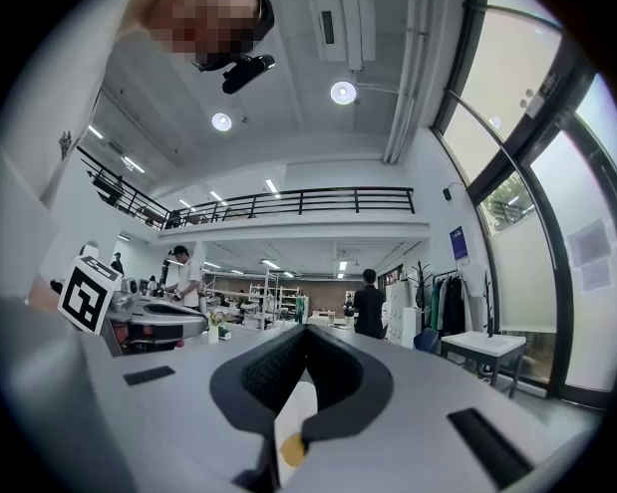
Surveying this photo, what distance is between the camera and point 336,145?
3.915 m

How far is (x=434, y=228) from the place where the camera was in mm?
2425

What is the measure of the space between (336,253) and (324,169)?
2.410 m

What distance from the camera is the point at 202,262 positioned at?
11.676 feet

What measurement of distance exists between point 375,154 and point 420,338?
4408 mm

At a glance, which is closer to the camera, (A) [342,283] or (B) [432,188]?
(B) [432,188]

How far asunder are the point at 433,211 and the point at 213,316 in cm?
367.6

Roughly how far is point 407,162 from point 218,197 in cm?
768.1

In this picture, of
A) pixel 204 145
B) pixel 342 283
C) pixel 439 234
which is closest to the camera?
pixel 439 234

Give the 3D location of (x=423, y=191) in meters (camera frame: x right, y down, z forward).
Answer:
(2.476, -1.204, 2.710)

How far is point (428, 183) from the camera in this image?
8.188 feet

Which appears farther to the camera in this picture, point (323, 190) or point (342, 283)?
point (342, 283)

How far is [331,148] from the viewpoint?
391.4 centimetres

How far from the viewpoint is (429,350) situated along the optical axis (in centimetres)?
114.6

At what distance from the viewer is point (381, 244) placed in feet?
12.809

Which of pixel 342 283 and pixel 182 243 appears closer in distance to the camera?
pixel 182 243

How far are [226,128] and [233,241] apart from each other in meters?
2.935

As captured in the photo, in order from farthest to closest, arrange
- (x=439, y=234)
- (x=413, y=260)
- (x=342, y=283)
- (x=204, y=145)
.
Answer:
1. (x=342, y=283)
2. (x=204, y=145)
3. (x=413, y=260)
4. (x=439, y=234)

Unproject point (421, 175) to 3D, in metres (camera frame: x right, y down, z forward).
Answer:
(2.480, -1.581, 2.711)

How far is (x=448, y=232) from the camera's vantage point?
200.9cm

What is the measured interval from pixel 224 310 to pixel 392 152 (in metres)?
5.911

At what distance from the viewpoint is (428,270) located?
2.580m

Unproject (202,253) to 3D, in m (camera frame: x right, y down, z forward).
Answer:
(-2.859, 0.173, 3.589)
